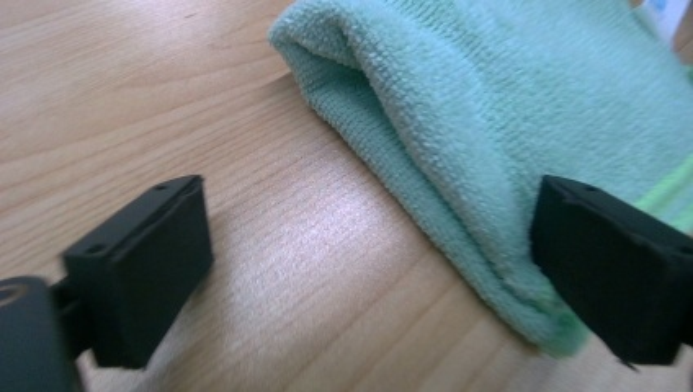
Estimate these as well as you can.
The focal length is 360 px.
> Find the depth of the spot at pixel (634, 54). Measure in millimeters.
116mm
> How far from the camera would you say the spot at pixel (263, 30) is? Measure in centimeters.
13.5cm
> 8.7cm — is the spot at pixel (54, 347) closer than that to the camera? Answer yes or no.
Yes
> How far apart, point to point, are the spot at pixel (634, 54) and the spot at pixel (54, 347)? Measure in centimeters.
16.5cm
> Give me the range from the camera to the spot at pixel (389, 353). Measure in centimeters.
9.1cm
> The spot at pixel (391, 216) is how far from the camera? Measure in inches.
4.2in
